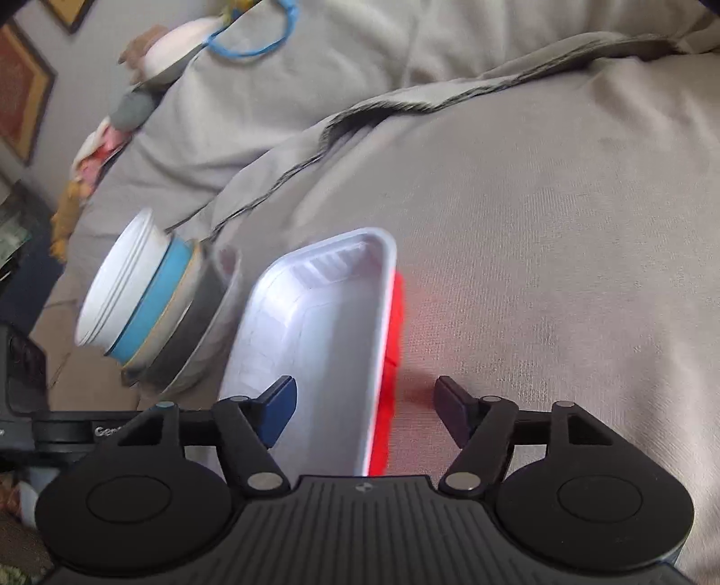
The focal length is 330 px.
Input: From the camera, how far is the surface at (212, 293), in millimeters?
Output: Estimated at 263 millimeters.
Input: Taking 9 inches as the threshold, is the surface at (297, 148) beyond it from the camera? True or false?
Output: true
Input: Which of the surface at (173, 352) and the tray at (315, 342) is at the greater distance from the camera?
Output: I think the surface at (173, 352).
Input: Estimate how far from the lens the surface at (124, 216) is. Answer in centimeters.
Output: I'd estimate 75.7 centimeters.
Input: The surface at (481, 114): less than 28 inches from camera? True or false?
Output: true
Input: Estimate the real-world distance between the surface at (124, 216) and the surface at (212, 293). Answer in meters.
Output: Roughly 0.788 meters.
